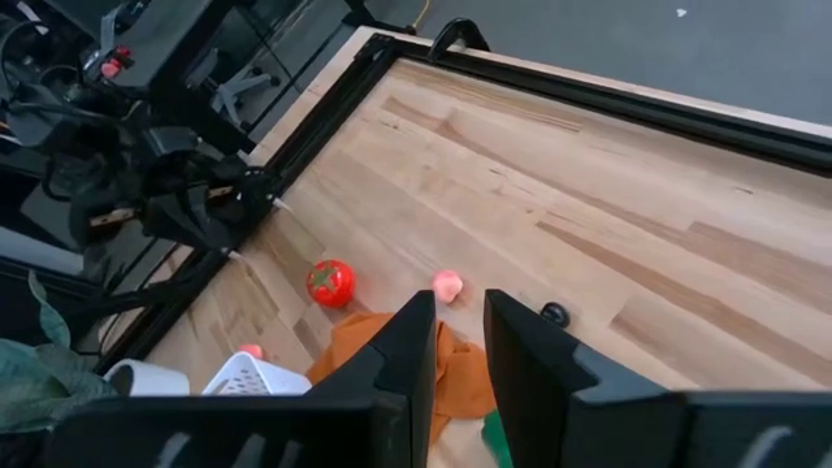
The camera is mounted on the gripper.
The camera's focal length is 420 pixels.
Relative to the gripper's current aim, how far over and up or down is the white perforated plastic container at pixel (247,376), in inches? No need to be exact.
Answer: left by 7 in and down by 9 in
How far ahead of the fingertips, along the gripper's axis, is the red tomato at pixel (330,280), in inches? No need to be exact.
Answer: 13 in
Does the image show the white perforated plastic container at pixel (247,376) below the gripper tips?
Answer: yes
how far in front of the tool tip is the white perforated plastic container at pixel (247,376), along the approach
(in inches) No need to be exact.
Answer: 10 in
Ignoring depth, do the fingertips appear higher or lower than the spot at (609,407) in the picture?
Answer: higher
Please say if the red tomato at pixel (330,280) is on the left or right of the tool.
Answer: left
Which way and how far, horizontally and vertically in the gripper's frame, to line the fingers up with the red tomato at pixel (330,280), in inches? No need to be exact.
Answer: left by 5 in and down by 6 in
